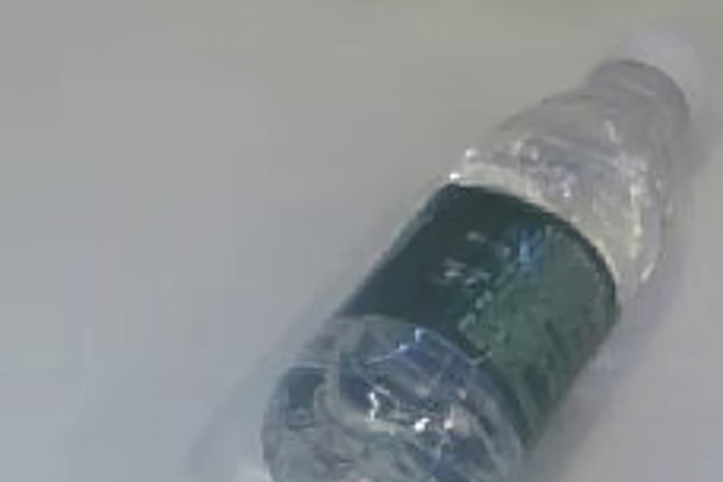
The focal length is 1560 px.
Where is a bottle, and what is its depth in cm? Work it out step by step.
Location: (407, 413)
Endpoints: (407, 228), (595, 352)
Apparent size = √((595 − 407)² + (352 − 228)²) = 225 px
Real size ≈ 5.5 cm
Depth = focal length × real size / apparent size = 1560 × 5.5 / 225 = 38.1 cm
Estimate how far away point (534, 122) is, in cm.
41.3
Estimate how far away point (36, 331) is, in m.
0.44
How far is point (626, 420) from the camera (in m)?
0.42
